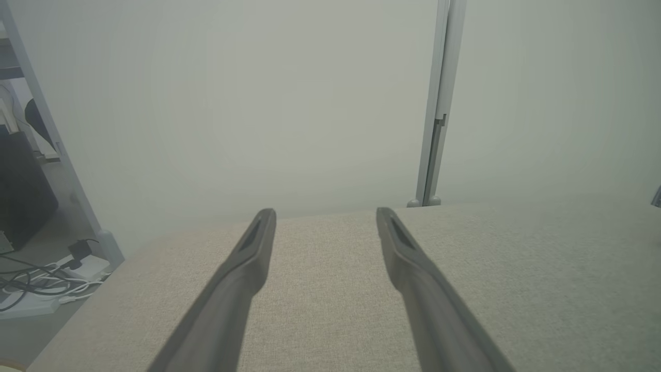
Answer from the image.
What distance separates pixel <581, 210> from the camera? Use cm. 48.4 cm
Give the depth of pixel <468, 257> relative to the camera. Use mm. 353 mm
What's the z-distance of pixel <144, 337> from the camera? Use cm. 26.6 cm
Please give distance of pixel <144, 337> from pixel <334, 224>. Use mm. 308 mm
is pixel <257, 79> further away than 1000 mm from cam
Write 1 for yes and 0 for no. 0
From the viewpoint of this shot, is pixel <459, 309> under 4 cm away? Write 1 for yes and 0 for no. 0
